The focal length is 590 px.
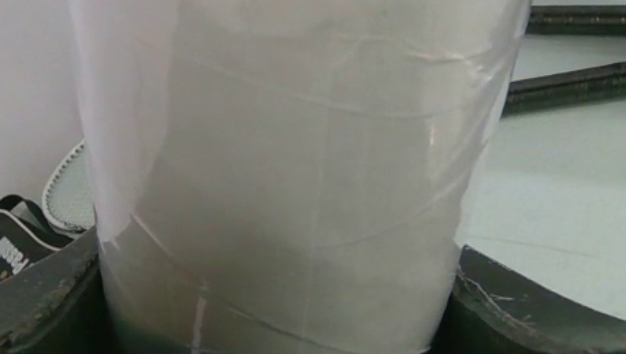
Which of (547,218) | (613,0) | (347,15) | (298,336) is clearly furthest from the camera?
(613,0)

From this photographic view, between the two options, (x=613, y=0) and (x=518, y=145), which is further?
(x=613, y=0)

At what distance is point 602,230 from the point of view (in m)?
0.382

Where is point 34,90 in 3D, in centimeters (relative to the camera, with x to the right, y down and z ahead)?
(-34.7, -10.7, 70.8)

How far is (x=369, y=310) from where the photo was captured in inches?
2.98

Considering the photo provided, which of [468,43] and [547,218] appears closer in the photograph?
[468,43]

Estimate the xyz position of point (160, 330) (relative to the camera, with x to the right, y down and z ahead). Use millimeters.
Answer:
(-21, 20, 79)

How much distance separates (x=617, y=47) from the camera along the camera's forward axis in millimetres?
478

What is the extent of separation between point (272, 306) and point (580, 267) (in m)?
0.346

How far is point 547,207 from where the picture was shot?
0.408 m

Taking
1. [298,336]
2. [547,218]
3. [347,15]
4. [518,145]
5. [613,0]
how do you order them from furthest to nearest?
[613,0] > [518,145] > [547,218] > [298,336] > [347,15]

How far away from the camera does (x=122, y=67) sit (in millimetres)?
61

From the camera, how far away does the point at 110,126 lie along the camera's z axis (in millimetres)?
67

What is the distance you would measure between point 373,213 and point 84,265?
2.09 inches

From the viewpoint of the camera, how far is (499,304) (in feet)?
0.276

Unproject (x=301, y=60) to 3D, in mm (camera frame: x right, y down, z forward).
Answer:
(-1, -11, 56)

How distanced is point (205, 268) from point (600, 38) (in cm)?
50.7

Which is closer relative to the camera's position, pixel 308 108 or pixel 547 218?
pixel 308 108

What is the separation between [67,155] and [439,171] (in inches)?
28.66

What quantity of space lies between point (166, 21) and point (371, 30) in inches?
0.78

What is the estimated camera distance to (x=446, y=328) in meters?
0.092

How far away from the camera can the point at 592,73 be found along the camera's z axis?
44.8 centimetres
